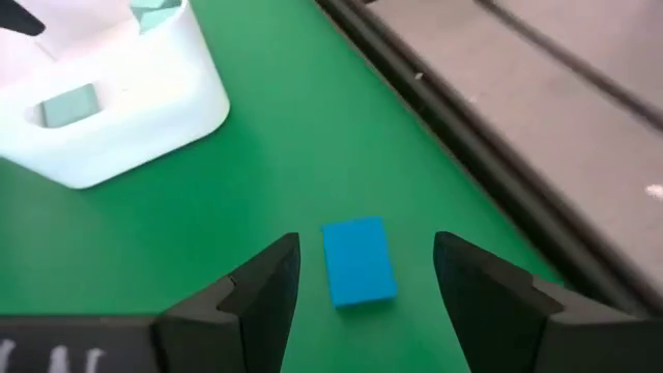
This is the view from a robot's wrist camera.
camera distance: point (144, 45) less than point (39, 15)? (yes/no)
yes
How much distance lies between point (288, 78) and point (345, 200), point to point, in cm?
11.1 cm
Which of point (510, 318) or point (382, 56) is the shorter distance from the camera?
point (510, 318)
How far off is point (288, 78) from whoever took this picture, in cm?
24.5 cm
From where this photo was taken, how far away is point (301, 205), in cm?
19.1 cm
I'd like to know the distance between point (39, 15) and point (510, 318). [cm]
36.1 cm
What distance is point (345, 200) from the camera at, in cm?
18.9 cm
